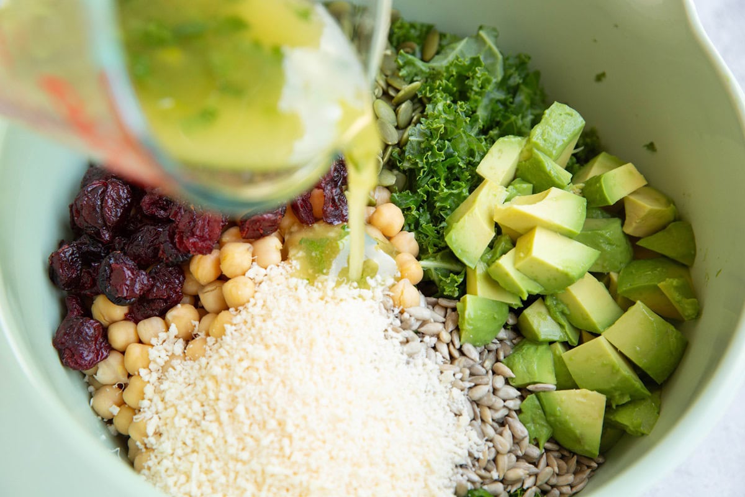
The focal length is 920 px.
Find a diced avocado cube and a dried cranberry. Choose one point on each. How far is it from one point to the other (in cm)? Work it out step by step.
Diced avocado cube: pixel (544, 212), depth ≈ 27.0 cm
Dried cranberry: pixel (79, 338), depth ≈ 26.1 cm
Gap in the image plane ≈ 13.8 cm
Depth gap = 27.0 - 26.1 = 0.9 cm
Straight-line distance = √(gap in the image plane² + depth gap²) = √(13.8² + 0.9²) = 13.8 cm
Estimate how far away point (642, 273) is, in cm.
27.7
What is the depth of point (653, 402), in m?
0.264
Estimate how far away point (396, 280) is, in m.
0.279
